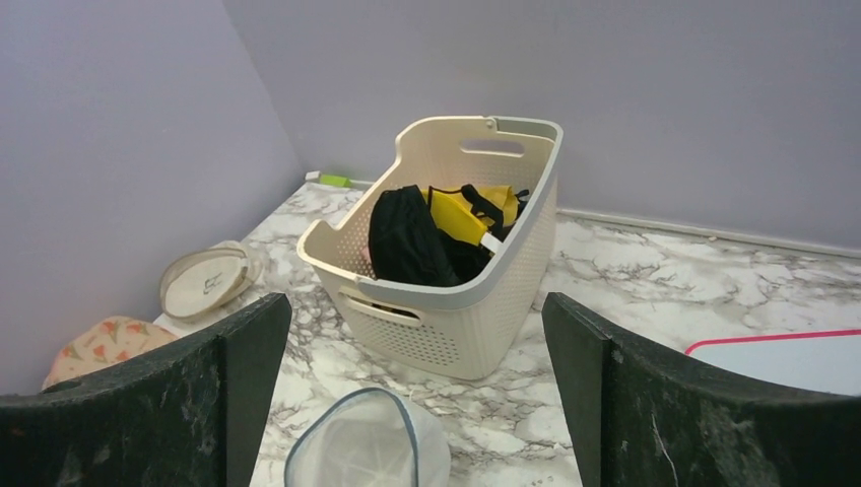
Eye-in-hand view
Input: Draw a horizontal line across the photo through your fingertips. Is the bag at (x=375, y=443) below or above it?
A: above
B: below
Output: B
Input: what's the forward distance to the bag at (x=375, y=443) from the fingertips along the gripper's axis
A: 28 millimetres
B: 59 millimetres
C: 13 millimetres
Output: B
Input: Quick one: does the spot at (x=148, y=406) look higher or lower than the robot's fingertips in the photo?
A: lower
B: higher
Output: A
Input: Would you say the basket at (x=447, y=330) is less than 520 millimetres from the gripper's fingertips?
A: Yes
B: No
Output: A
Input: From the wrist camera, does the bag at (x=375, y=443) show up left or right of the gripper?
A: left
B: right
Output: A
